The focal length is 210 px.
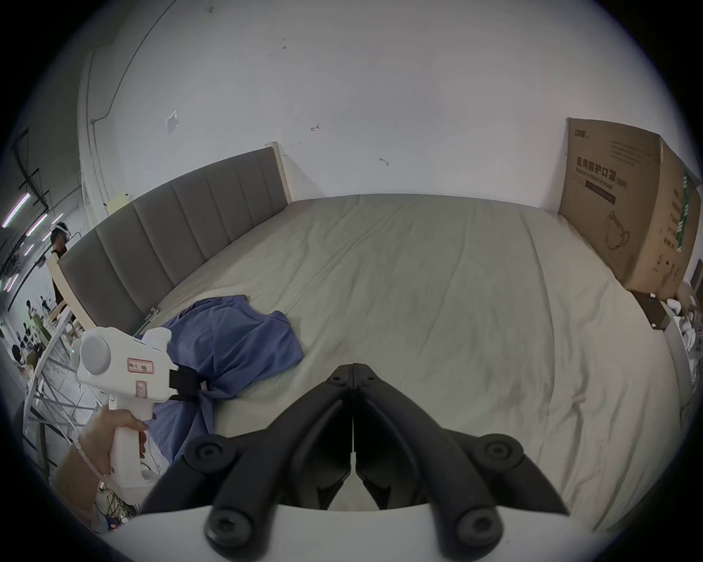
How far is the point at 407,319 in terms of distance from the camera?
33.7cm

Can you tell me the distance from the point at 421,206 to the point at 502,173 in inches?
18.03

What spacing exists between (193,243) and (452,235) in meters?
0.89

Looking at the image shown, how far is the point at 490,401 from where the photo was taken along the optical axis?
201 millimetres

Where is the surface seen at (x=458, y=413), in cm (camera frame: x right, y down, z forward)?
(13.2, 16.4, 20.1)

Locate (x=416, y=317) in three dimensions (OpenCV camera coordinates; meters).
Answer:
(0.110, 0.061, 0.337)

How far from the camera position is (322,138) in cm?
88.5

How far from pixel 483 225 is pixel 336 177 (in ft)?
2.50

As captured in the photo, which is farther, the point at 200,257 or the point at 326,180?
the point at 326,180

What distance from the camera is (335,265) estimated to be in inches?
19.69

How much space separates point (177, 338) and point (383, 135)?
1.07 metres

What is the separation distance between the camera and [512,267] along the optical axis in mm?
393

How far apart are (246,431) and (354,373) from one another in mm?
243

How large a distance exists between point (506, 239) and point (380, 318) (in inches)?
18.39

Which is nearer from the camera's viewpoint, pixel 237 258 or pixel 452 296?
pixel 452 296

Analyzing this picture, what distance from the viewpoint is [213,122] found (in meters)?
0.93

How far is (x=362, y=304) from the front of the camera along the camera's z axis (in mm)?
381

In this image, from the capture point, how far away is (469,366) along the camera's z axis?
0.25m

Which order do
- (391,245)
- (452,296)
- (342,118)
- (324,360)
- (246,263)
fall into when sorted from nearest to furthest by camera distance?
(324,360)
(452,296)
(391,245)
(246,263)
(342,118)

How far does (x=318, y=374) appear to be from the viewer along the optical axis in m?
0.28

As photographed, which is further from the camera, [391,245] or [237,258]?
[237,258]

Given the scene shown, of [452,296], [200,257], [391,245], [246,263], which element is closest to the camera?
[452,296]

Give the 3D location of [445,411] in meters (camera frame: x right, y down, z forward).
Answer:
(0.116, 0.161, 0.208)
